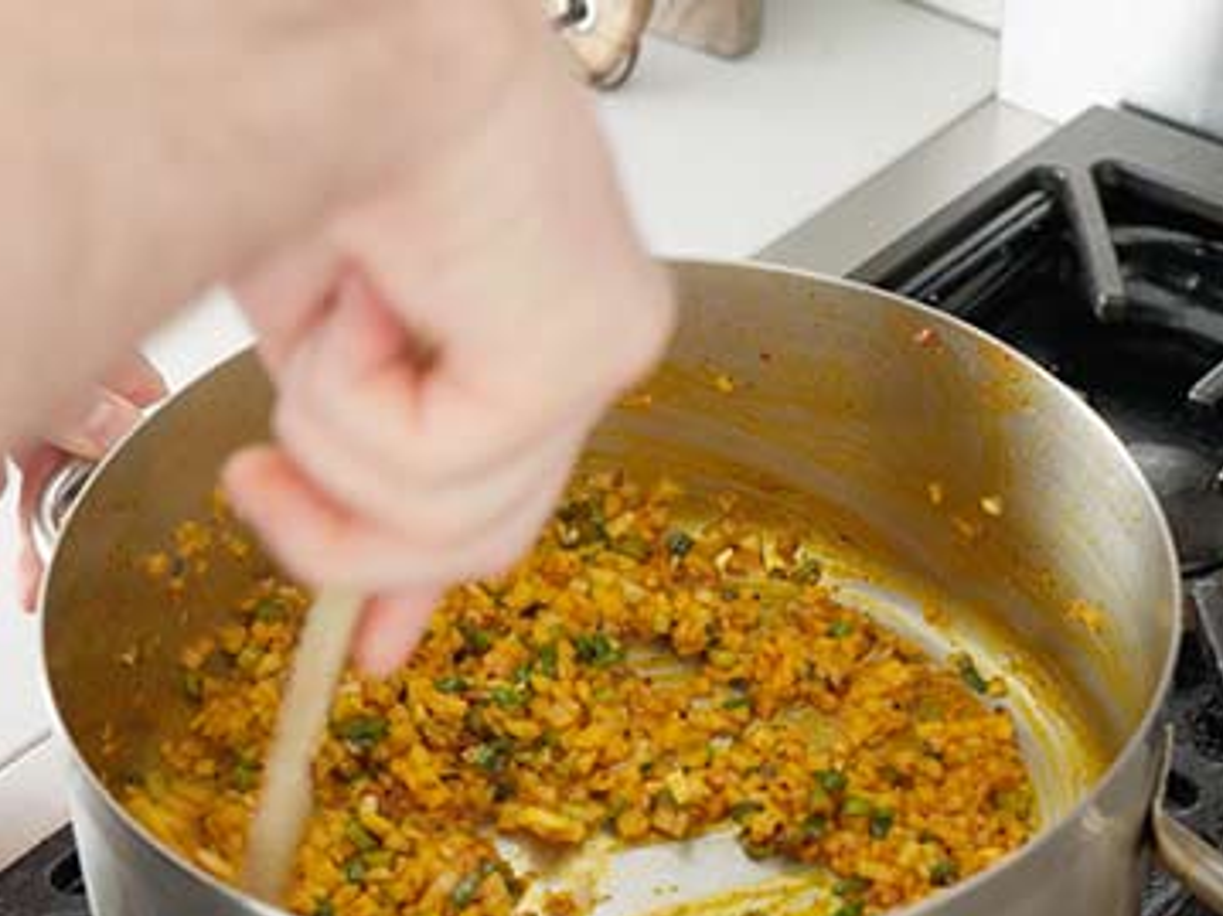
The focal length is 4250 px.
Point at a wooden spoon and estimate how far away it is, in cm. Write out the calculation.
Location: (298, 744)
Opposite edges: (260, 897), (338, 590)
Apparent size = sqrt((338 - 260)**2 + (897 - 590)**2) = 317 px
Real size ~ 8.0 cm
Distance from the camera = focal length * real size / apparent size = 4250 * 8.0 / 317 = 107.3 cm
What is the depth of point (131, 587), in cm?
123.8
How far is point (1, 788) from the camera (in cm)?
126.3
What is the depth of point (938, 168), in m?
1.557
